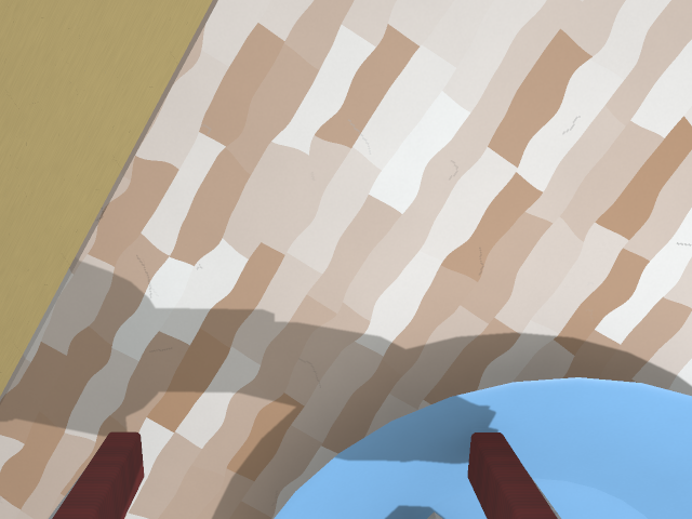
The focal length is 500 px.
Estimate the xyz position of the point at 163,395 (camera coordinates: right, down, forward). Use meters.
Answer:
(-0.059, 0.044, 0.157)

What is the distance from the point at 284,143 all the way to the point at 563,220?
86 mm

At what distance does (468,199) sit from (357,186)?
0.109 feet

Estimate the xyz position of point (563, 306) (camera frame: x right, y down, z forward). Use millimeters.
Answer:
(67, 14, 158)

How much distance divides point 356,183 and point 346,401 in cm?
7.0

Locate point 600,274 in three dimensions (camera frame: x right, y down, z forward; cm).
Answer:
(7.7, 0.4, 15.7)

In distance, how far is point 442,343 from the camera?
0.159 m

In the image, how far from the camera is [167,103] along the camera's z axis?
13.9cm

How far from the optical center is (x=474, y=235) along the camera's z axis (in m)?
0.152

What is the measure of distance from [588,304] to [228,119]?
0.122m

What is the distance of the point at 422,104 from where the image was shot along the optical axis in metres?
0.143

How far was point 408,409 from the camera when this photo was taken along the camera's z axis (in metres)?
0.163

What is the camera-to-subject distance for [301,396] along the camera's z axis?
0.524ft

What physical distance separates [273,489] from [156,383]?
2.09 inches

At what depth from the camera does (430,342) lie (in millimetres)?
158

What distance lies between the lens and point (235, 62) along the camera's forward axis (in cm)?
13.8

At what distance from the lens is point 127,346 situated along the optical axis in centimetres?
15.3
